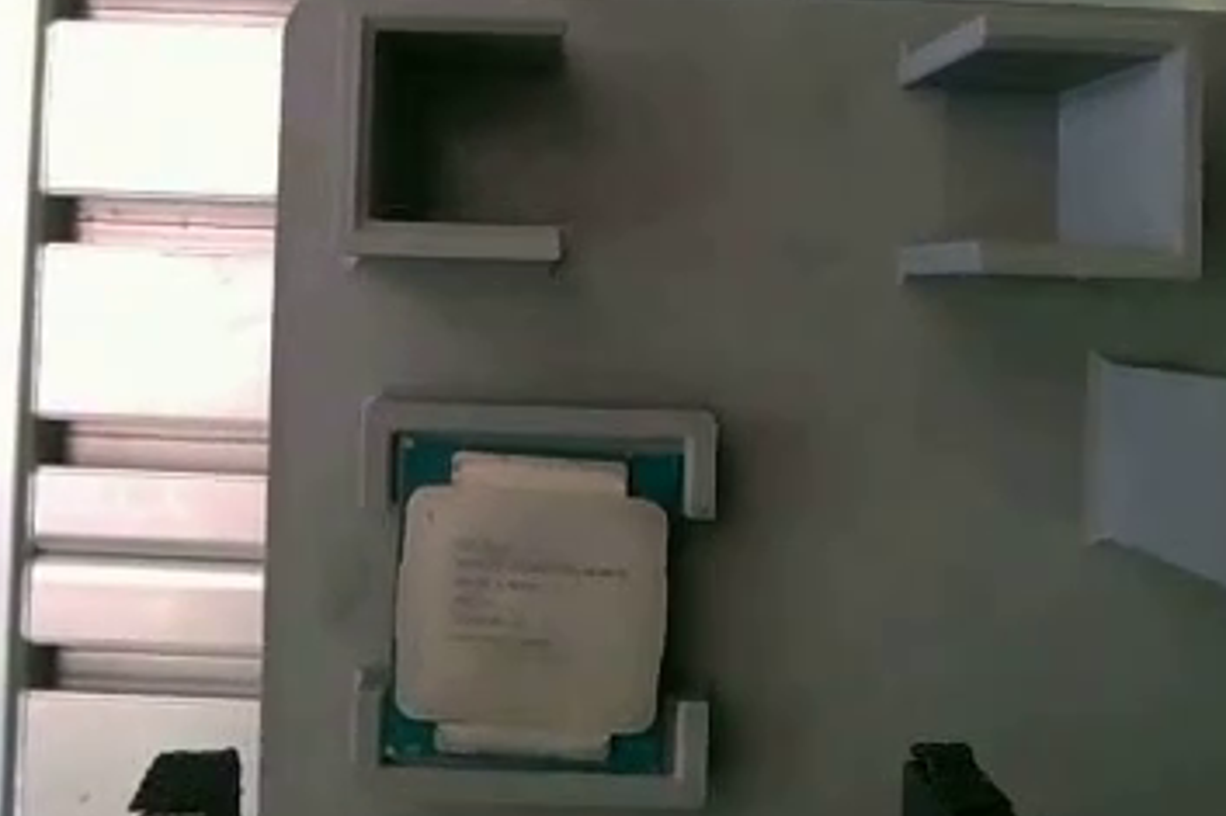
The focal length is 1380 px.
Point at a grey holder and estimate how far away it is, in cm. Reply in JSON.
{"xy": [1092, 105], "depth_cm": 22.5}
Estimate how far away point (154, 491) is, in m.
0.245
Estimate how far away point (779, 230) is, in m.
0.238
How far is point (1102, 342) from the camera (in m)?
0.238
